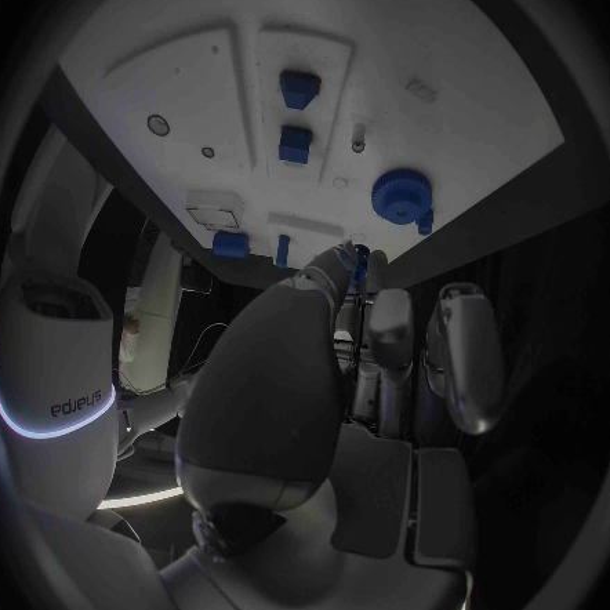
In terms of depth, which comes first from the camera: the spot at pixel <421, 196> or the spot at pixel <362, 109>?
the spot at pixel <362, 109>
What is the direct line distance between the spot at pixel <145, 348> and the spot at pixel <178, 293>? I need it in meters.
I get 0.515 m.
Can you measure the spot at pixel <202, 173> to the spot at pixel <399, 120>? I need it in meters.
It's about 0.184 m.
